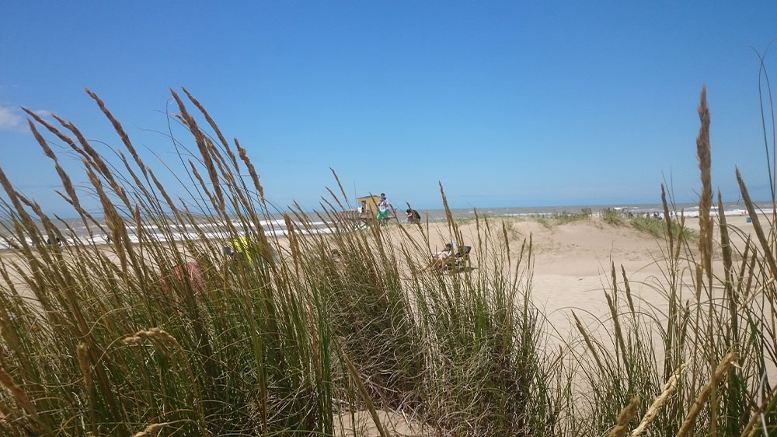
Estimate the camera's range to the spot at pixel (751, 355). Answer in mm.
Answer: Close to 760 millimeters.
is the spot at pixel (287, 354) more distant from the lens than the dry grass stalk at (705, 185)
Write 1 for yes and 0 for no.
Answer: 1
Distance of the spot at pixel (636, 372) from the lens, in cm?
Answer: The camera is 90.3 centimeters from the spot at pixel (636, 372).
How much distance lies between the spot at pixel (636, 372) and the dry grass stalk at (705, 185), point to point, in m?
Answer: ~0.386 meters
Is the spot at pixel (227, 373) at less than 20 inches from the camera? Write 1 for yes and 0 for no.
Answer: 0
